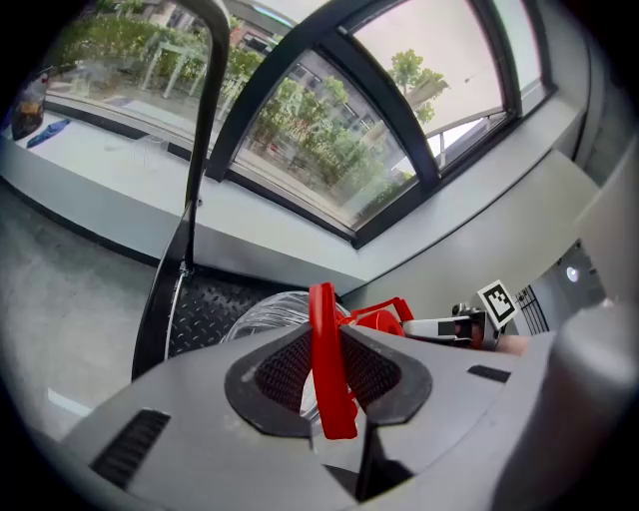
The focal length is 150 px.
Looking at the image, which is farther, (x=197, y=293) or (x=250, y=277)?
(x=250, y=277)

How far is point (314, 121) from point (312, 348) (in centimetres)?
75.0

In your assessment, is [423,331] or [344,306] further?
[344,306]

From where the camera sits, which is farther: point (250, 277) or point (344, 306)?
point (344, 306)

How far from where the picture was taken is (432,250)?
0.67m

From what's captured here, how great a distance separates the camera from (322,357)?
9.8cm

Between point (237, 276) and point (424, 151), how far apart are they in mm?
1028

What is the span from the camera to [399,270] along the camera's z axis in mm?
776

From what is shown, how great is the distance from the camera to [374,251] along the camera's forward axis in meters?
0.92

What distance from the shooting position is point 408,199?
803 millimetres

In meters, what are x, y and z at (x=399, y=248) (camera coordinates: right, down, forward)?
(0.439, -0.035, 0.801)

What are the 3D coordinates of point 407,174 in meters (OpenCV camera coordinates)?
(0.528, -0.495, 0.797)

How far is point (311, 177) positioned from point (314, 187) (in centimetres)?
6.4

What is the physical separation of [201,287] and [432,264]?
998 millimetres

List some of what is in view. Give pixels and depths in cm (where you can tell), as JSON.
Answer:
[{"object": "ribbed jug", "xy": [270, 315]}, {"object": "red handle", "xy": [328, 359], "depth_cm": 9.7}]

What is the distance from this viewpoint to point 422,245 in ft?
2.31

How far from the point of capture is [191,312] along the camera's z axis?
380 mm

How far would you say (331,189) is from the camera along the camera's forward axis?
2.688 ft
